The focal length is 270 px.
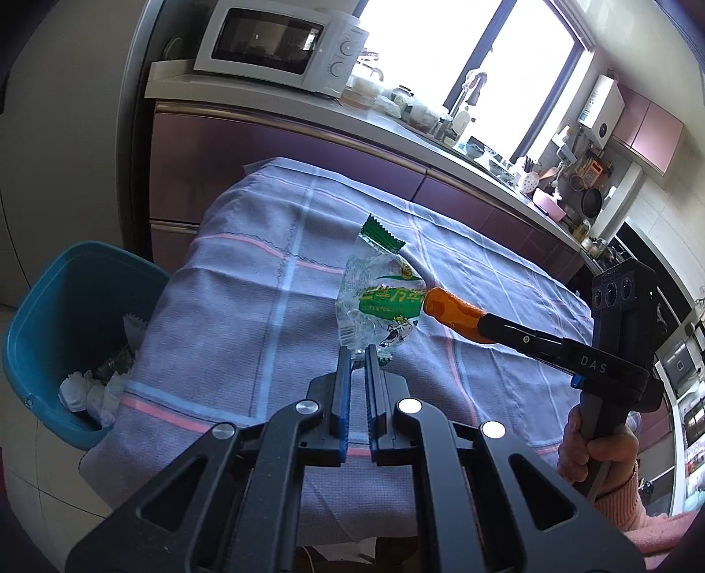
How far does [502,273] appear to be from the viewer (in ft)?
1.443

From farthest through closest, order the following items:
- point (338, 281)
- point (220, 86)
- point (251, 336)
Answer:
point (220, 86) > point (338, 281) > point (251, 336)

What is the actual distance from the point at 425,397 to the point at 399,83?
1.280 m

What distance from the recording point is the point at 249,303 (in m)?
0.181

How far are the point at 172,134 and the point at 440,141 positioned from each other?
1.074 m

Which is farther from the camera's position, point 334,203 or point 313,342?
point 334,203

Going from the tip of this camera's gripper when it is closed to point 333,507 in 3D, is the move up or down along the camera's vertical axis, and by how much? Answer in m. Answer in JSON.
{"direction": "down", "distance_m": 0.088}

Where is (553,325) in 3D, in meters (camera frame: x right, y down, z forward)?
(0.359, 0.074, 0.396)

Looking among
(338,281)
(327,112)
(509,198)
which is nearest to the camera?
(338,281)

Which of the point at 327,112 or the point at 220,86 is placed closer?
the point at 220,86

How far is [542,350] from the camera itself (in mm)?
144

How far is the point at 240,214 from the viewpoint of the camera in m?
0.246

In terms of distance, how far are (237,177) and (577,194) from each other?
2.266 metres

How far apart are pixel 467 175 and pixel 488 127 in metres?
0.963

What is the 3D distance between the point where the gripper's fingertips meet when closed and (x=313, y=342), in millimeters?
63

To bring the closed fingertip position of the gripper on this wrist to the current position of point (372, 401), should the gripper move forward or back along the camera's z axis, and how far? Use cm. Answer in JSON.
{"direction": "back", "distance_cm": 4.8}

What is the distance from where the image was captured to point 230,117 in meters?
0.450

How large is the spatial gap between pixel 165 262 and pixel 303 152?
0.503 metres

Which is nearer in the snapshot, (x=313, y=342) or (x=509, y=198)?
(x=313, y=342)

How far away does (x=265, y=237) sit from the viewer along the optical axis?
9.26 inches

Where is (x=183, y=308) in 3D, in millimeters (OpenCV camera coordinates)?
(-115, 15, 155)

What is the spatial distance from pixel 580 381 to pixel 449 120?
1.209m

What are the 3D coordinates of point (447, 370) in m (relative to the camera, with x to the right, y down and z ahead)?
(0.081, 0.074, 0.221)

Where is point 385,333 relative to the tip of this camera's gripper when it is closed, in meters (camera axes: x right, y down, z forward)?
(0.015, -0.011, 0.002)

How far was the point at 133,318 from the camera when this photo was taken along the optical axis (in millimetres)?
252

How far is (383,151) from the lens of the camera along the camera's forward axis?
61.4cm

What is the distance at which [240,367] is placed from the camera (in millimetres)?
149
